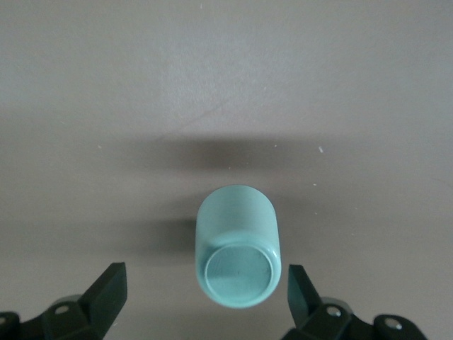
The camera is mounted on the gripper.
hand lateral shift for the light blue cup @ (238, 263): right by 0.017 metres
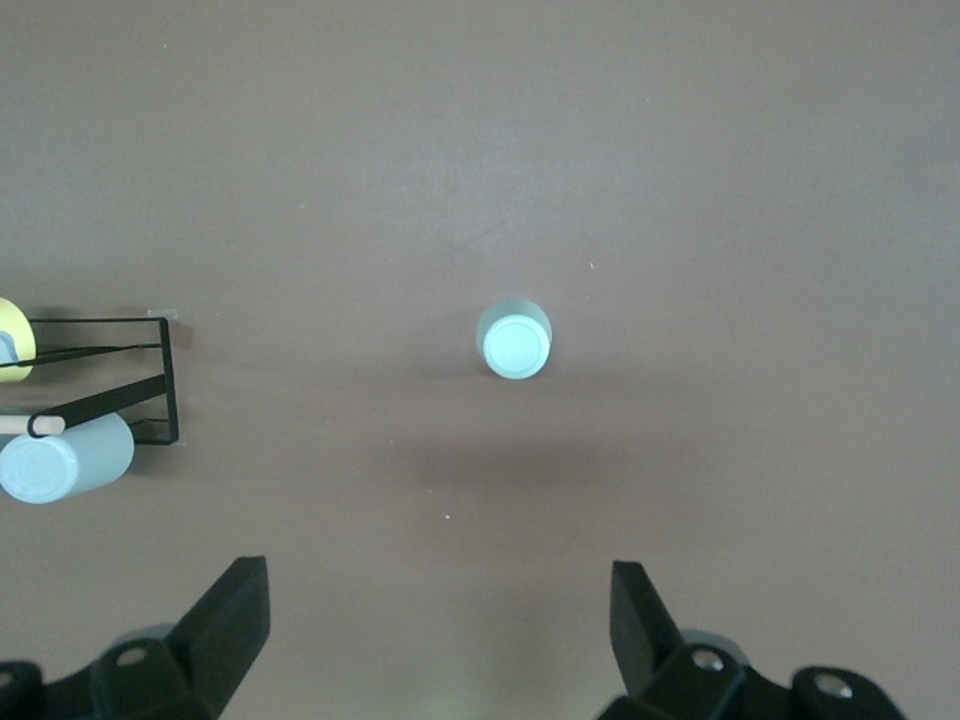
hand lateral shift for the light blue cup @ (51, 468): left by 0.323 metres
